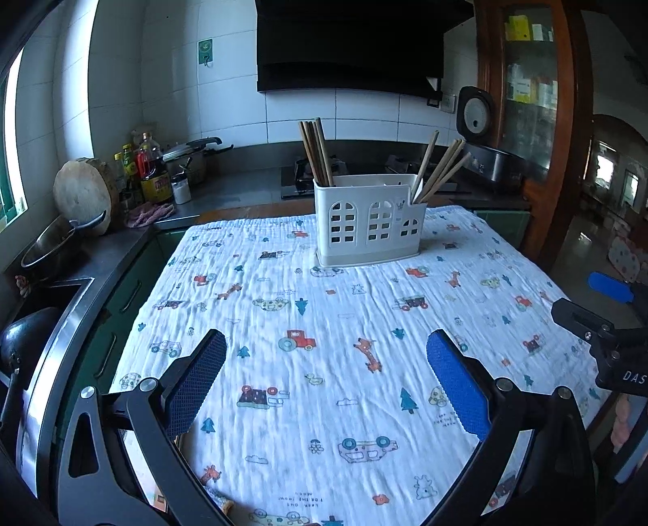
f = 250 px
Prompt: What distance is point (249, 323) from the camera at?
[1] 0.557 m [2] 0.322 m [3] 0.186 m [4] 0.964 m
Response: [2]

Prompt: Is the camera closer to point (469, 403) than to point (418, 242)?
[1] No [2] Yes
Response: [2]

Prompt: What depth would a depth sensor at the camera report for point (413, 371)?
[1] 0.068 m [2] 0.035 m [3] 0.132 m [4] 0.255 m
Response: [4]

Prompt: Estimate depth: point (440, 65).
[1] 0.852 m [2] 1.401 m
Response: [1]

